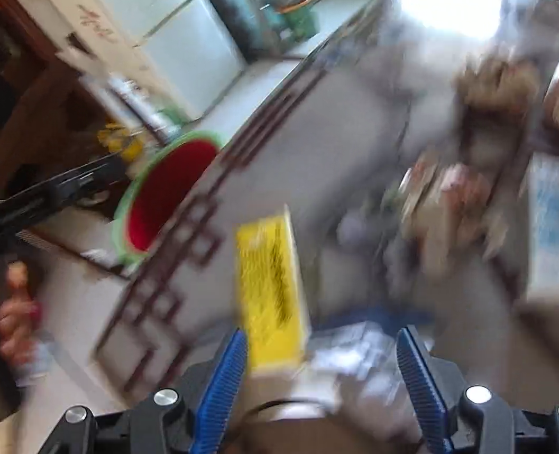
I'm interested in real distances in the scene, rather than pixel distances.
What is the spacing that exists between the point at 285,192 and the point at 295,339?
0.15m

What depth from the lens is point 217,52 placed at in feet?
5.43

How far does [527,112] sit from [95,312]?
1787 mm

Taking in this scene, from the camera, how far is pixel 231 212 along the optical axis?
32.4cm

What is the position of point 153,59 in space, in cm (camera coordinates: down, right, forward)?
(-84.4, -65.9, 140.1)

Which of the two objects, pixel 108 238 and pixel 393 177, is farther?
pixel 108 238

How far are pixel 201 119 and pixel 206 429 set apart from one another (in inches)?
73.97

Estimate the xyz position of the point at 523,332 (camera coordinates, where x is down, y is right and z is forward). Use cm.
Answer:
(7.2, 16.9, 17.2)

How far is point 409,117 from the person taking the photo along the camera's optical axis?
29.4 cm

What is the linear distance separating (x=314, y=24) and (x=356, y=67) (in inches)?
69.61

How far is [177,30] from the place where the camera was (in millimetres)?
1406

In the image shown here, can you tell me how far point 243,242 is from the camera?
0.793ft

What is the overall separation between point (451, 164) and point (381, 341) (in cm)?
16.4

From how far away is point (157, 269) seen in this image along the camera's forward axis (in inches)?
13.08

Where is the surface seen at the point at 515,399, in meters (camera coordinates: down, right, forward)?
(0.117, 0.157, 0.153)

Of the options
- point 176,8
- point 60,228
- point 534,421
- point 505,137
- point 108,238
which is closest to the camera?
point 534,421

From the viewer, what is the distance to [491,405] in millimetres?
59

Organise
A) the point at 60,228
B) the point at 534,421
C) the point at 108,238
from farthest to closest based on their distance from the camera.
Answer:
the point at 60,228, the point at 108,238, the point at 534,421

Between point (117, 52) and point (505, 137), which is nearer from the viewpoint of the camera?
point (505, 137)

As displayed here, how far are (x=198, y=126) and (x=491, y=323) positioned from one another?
5.891ft

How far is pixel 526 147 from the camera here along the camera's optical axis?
0.23m

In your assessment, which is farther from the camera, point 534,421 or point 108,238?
point 108,238

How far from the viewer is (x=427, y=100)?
29.6 centimetres
